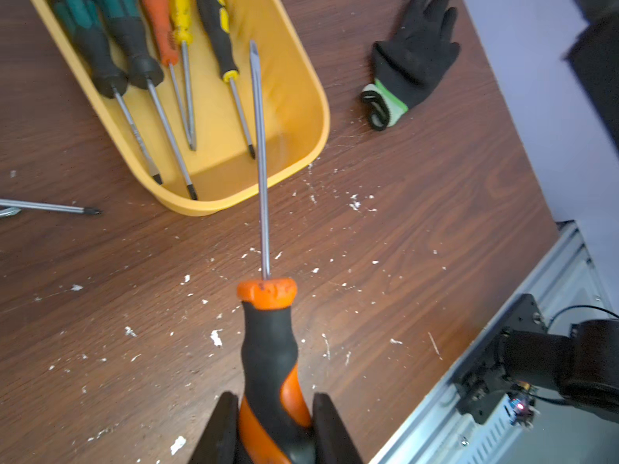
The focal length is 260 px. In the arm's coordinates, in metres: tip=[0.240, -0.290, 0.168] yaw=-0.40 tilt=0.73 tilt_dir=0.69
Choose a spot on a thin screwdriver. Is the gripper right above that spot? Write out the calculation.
Thin screwdriver: at (217, 18)
Going straight down, the gripper lands at: (274, 397)
Gap right in the picture ≈ -0.008 m
Gap up in the picture ≈ 0.266 m
Picture right, in the arm's axes = (cos(yaw), sin(yaw)) = (cos(-0.40), sin(-0.40)) = (0.921, -0.389)
Picture up, in the arm's axes = (-sin(yaw), cos(yaw)) = (0.389, 0.921)
Move = gap right × picture right + gap up × picture up = -0.008 × (0.921, -0.389) + 0.266 × (0.389, 0.921) = (0.096, 0.248) m
New position = tip + move = (0.240, -0.290) + (0.096, 0.248) = (0.336, -0.042) m
Distance to move = √(0.096² + 0.248²) = 0.266 m
Lined up (within 0.02 m)? 0.266 ≥ 0.02, so no
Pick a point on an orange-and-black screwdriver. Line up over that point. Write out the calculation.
Orange-and-black screwdriver: at (274, 423)
Going straight down, the gripper lands at: (274, 397)
Gap right in the picture ≈ -0.011 m
Gap up in the picture ≈ 0.003 m
Picture right, in the arm's axes = (cos(yaw), sin(yaw)) = (cos(-0.40), sin(-0.40)) = (0.921, -0.389)
Picture up, in the arm's axes = (-sin(yaw), cos(yaw)) = (0.389, 0.921)
Move = gap right × picture right + gap up × picture up = -0.011 × (0.921, -0.389) + 0.003 × (0.389, 0.921) = (-0.009, 0.007) m
New position = tip + move = (0.240, -0.290) + (-0.009, 0.007) = (0.231, -0.283) m
Distance to move = √((-0.009)² + 0.007²) = 0.011 m
Lined up already (within 0.02 m)? 0.011 < 0.02, so yes
